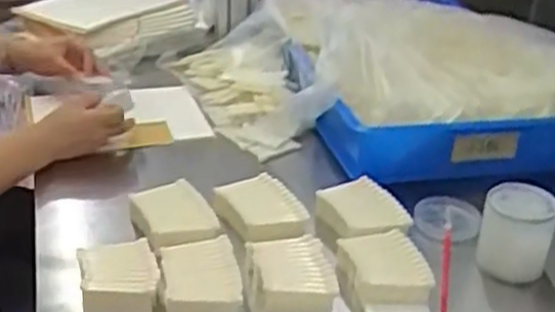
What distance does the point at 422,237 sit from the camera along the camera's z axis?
996 millimetres

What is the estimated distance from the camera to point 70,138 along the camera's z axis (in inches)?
44.54

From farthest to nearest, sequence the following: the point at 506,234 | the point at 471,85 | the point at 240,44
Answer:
the point at 240,44
the point at 471,85
the point at 506,234

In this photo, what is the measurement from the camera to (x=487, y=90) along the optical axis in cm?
110.5

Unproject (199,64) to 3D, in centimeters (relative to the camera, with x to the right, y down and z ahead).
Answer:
(-15.5, -18.0, 151.7)

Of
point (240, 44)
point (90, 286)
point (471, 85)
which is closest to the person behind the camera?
point (90, 286)

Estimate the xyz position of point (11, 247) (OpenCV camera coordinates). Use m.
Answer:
(-0.492, 0.169, 1.409)

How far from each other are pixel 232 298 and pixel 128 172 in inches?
17.68

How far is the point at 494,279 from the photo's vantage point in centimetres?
93.0

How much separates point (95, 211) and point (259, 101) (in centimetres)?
38.0

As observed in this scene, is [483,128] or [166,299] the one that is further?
[483,128]

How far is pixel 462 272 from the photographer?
3.166 feet

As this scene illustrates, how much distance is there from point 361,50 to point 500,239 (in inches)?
13.63

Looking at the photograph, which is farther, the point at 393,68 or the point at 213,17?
the point at 213,17

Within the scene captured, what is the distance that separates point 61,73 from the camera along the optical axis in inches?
54.87

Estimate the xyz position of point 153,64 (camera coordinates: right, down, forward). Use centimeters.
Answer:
(-24.7, -18.1, 152.2)

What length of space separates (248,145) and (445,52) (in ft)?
1.114

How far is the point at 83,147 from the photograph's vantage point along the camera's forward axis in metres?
1.146

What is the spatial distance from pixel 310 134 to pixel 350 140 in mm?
108

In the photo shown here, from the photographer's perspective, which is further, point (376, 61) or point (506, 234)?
point (376, 61)

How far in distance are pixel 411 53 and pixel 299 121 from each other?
19.5 centimetres

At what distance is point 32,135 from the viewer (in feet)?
3.410

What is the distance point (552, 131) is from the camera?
110.2 cm
